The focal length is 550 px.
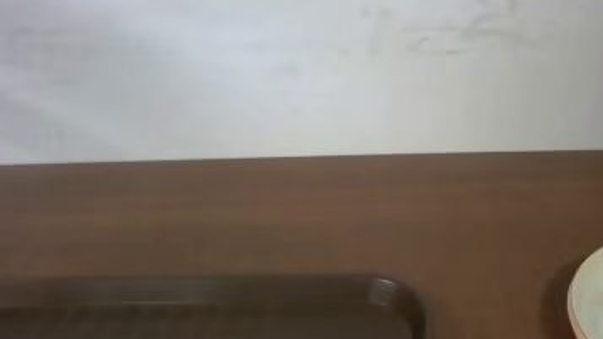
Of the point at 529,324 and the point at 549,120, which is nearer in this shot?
the point at 529,324

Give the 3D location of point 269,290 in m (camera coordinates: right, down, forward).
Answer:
(-0.022, 0.088, 0.397)

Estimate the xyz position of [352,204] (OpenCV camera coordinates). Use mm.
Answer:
(49, 34, 519)

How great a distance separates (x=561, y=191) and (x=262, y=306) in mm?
313

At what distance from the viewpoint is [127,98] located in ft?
2.08

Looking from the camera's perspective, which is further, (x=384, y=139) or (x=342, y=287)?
(x=384, y=139)

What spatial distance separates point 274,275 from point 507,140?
33.5cm

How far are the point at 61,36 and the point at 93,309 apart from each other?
0.33m

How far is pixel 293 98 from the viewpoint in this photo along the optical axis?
60.9 cm

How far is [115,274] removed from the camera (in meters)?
0.45

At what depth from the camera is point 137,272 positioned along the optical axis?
0.45 meters

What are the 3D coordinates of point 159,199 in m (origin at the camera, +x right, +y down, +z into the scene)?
(-0.137, 0.031, 0.568)

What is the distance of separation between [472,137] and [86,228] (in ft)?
1.31

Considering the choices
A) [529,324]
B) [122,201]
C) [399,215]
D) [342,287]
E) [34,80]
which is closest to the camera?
[529,324]

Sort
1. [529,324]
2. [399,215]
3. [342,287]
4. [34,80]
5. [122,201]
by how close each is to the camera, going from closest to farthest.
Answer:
[529,324] → [342,287] → [399,215] → [122,201] → [34,80]

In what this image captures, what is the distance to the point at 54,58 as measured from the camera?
2.050ft

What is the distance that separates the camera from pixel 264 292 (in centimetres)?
39.7

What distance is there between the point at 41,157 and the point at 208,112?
0.677 feet

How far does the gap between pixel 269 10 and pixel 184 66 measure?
0.357 feet

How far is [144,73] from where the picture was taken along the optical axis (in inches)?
24.40

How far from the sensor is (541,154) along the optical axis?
0.59m

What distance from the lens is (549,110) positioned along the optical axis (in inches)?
22.63

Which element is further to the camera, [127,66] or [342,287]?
[127,66]
